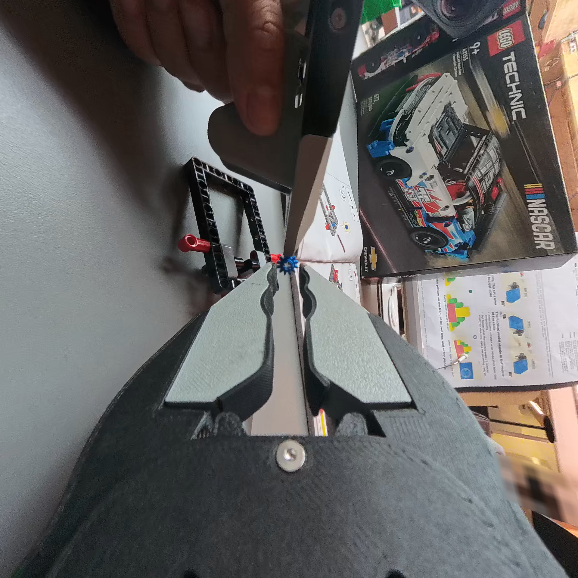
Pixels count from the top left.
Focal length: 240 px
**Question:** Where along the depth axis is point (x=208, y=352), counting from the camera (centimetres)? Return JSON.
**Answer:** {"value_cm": 7.8}

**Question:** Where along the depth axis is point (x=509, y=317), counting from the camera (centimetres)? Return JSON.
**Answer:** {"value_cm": 45.5}

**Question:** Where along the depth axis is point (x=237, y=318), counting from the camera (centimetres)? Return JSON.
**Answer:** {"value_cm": 9.2}

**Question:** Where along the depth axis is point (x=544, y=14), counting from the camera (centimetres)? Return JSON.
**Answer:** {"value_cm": 423.7}

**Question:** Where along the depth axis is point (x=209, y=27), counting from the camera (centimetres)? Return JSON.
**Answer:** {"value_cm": 10.2}

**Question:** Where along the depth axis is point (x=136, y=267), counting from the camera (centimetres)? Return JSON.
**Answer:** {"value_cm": 12.4}

